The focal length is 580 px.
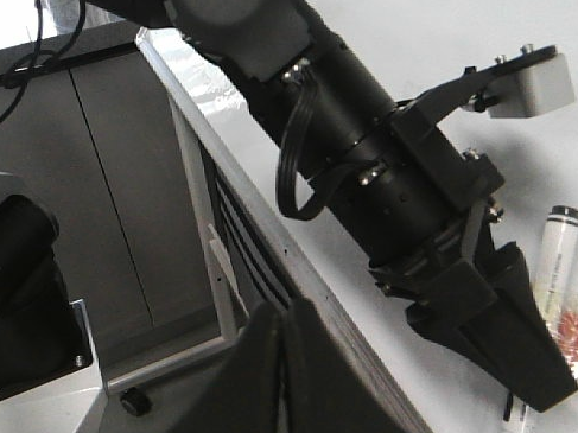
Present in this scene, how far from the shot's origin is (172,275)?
4.177 feet

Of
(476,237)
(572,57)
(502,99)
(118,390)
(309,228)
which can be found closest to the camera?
(476,237)

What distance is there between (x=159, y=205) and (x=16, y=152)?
28.1 cm

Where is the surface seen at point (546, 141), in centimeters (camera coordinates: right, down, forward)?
(14.6, -4.2, 33.0)

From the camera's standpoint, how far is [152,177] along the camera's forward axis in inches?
43.65

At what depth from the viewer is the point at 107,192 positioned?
109.3 centimetres

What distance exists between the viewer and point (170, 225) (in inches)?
46.90

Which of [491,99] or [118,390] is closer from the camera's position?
[491,99]

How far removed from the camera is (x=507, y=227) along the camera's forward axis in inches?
13.21

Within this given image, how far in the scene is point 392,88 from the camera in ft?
1.428

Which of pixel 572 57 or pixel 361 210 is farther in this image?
pixel 572 57

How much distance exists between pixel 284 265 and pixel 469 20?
0.226 m

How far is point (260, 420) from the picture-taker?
0.074 m

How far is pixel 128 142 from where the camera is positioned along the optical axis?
104.9 centimetres

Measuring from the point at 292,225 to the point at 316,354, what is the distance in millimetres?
388

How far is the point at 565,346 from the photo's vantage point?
11.30 inches

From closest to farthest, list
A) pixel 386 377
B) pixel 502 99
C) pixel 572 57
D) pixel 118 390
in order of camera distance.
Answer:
pixel 502 99
pixel 572 57
pixel 386 377
pixel 118 390

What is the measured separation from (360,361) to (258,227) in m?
0.167

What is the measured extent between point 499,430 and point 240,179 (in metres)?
0.321

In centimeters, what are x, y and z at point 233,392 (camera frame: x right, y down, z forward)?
(-0.8, 2.4, 8.1)

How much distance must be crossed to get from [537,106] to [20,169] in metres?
0.940

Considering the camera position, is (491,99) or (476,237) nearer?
(476,237)

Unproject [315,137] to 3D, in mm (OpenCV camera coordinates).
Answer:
(12, -36, 263)
